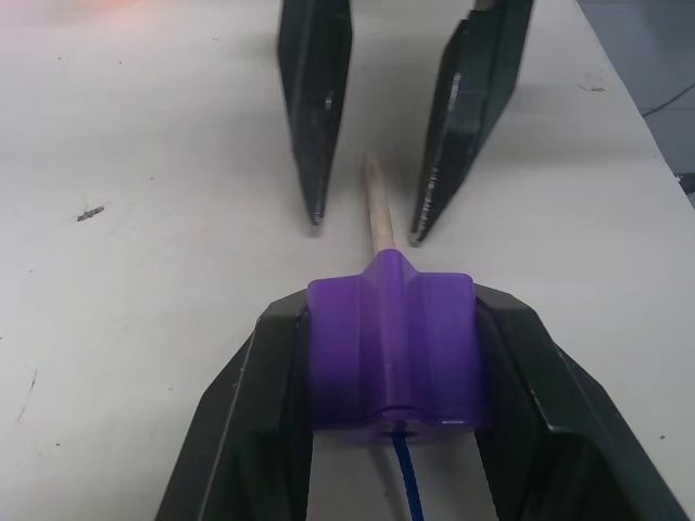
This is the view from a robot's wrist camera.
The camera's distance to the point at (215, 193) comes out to 12 cm.
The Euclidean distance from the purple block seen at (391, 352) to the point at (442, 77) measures 7 cm.
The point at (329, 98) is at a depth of 10 cm.
